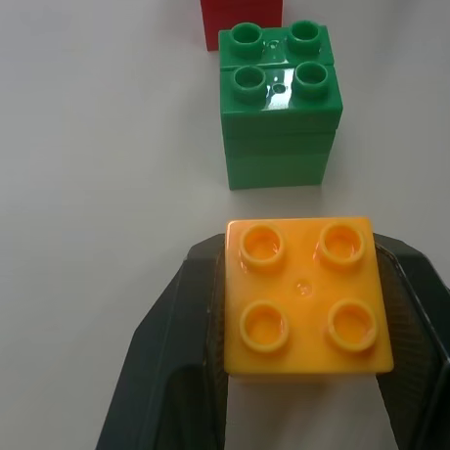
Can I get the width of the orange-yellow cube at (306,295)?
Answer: About 32 millimeters, judging by the image.
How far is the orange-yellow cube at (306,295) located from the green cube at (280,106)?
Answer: Somewhere around 47 millimeters.
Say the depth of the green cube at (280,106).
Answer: That's 96 millimeters.
